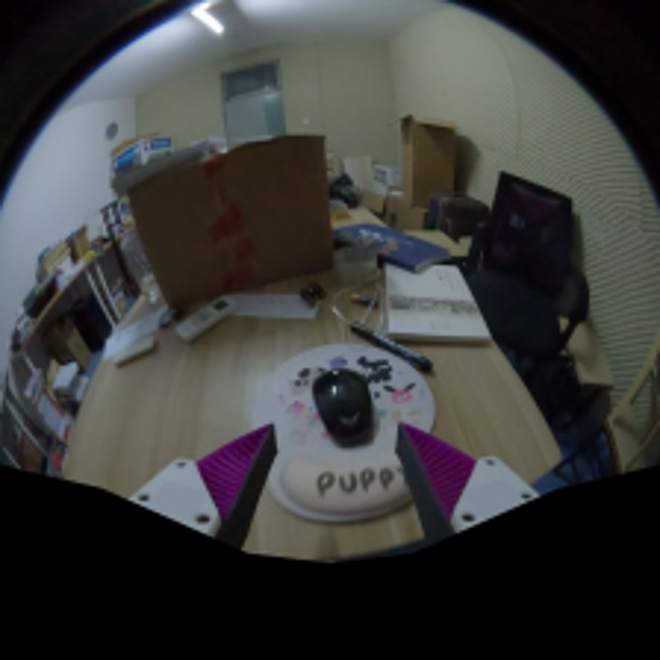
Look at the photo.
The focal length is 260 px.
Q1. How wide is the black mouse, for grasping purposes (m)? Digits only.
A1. 0.059

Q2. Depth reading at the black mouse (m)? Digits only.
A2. 0.278

